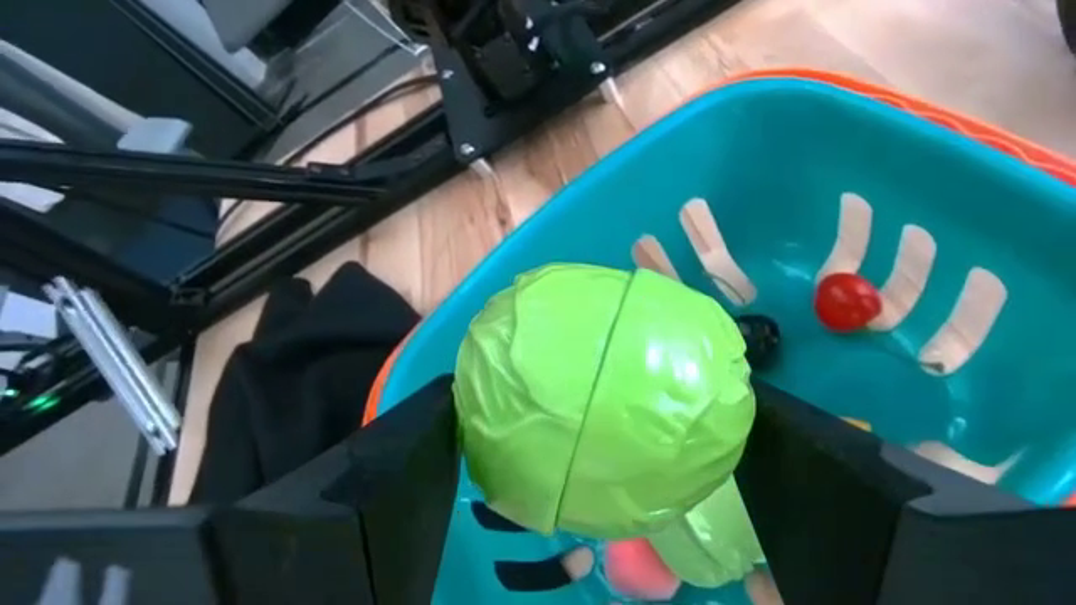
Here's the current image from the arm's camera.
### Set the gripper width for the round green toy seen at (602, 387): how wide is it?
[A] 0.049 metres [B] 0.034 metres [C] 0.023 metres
A

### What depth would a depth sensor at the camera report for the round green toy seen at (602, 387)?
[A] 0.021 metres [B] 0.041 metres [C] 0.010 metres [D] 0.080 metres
D

